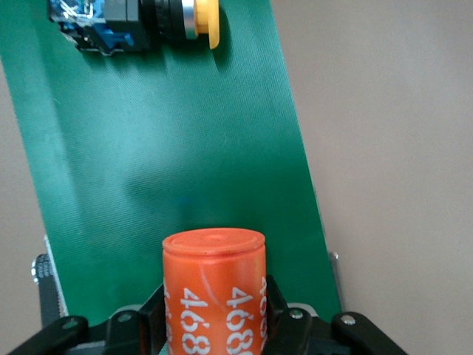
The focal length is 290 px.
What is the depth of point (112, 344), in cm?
9.2
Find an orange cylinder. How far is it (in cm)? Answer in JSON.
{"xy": [214, 266], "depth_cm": 10.8}
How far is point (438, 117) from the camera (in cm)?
27.0
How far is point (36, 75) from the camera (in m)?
0.15
